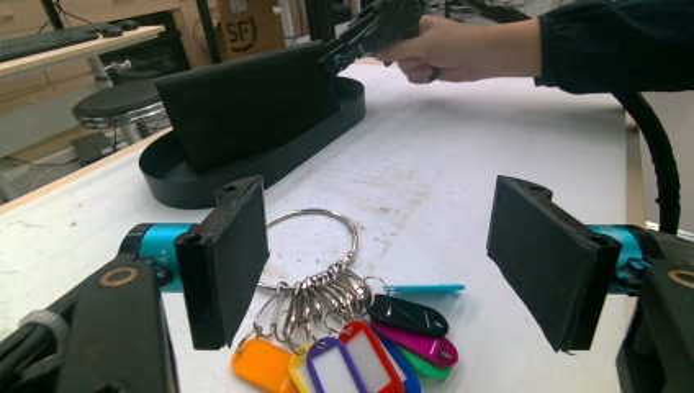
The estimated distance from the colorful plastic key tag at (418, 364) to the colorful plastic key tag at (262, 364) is 8 cm.
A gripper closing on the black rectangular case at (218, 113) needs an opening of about 11 cm.
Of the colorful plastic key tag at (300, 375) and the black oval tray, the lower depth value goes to the colorful plastic key tag.
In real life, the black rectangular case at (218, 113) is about 19 cm long.
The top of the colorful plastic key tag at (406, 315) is 2 cm above the tabletop.
